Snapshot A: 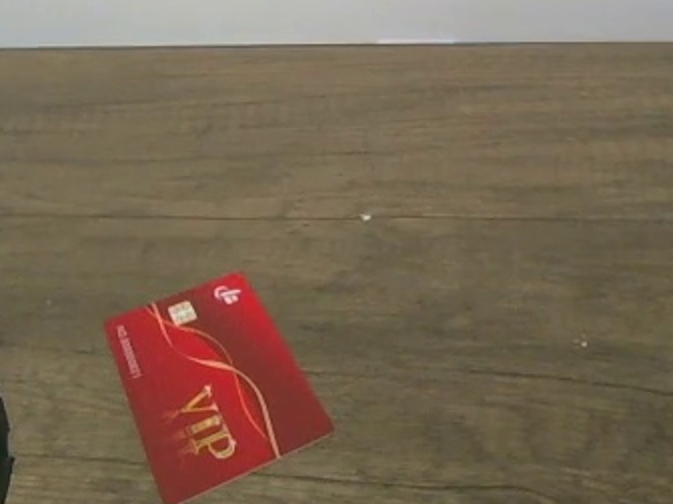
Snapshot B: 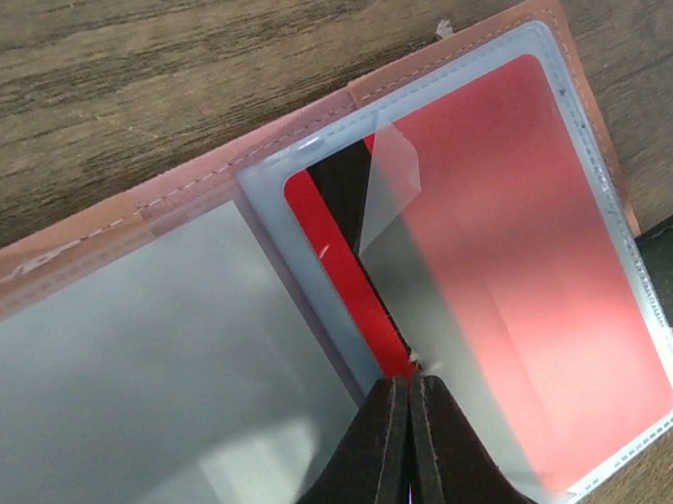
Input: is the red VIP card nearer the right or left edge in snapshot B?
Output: right
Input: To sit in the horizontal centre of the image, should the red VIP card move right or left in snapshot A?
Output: right
